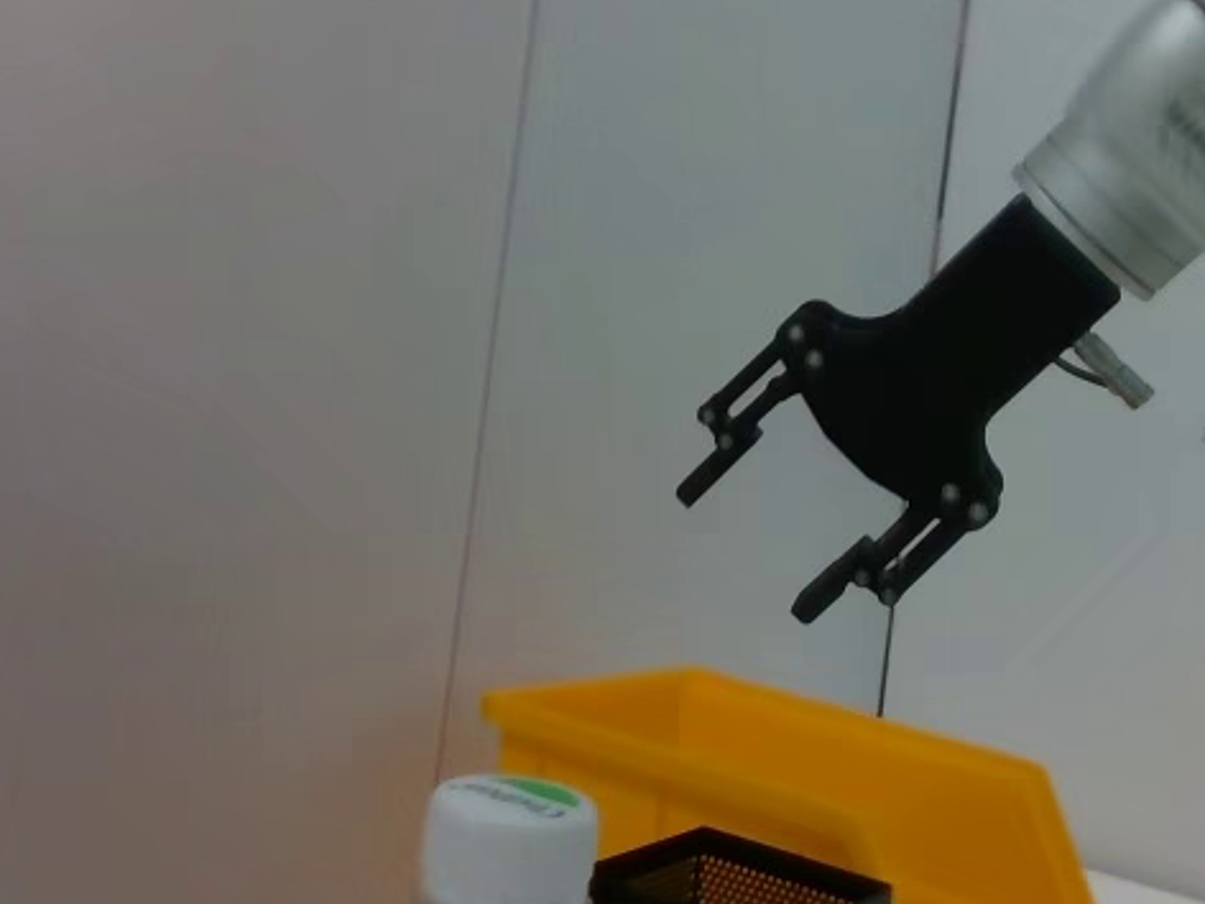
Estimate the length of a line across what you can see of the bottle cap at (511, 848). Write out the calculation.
True span ≈ 3.0 cm
Endpoints: (425, 842), (596, 855)
Span in the image = √((596 - 425)² + (855 - 842)²) = 171 px
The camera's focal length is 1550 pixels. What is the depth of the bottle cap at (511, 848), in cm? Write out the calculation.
Distance from the camera = focal length × true span / span in the image = 1550 × 3.0 / 171 = 27.2 cm
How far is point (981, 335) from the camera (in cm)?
43.9
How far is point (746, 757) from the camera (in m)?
0.695
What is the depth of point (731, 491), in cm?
85.0
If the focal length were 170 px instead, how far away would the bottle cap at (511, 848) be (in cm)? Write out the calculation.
Distance from the camera = focal length × true span / span in the image = 170 × 3.0 / 171 = 3.0 cm
